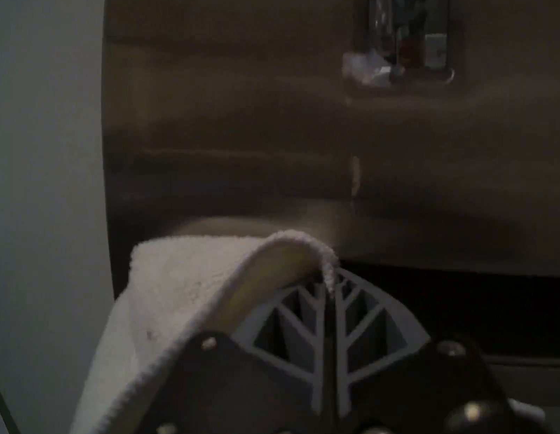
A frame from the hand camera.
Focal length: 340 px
Find the depth of the point at (504, 167). Reply in plain English. 11.4 cm or so.
Camera-to-point at (197, 359) range? Reply in plain English. I'd say 7.4 cm.
The point at (202, 343) and the point at (510, 35): which one is nearer to the camera? Reply in plain English. The point at (202, 343) is nearer.
Q: distance between the point at (510, 35) and the point at (197, 359)? Reply in plain English. It comes to 14.2 cm.
Need the closer of the point at (190, 208) and the point at (467, 138) to the camera. Reply in plain English. The point at (467, 138) is nearer.
